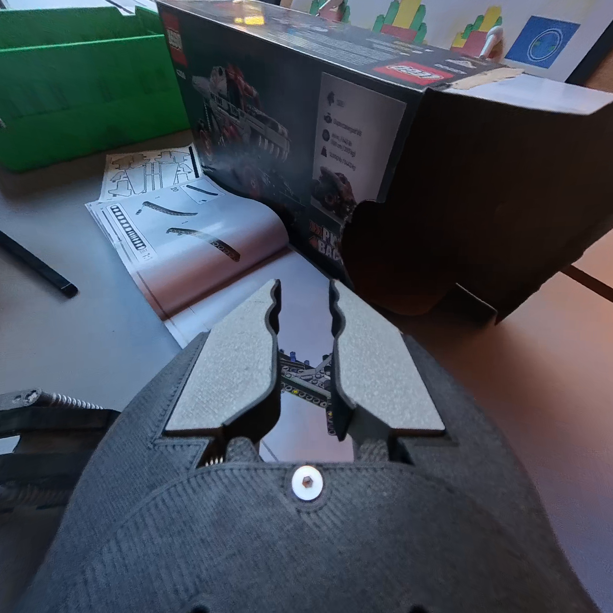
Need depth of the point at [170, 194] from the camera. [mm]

Roughly 292 mm from the viewpoint.

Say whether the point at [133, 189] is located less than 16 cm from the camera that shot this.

Nope.

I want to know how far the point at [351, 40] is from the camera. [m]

0.163 m.

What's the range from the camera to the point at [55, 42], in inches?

About 14.8 in from the camera.

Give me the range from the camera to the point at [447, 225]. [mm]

The depth is 181 mm.

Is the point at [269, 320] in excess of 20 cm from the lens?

Nope.

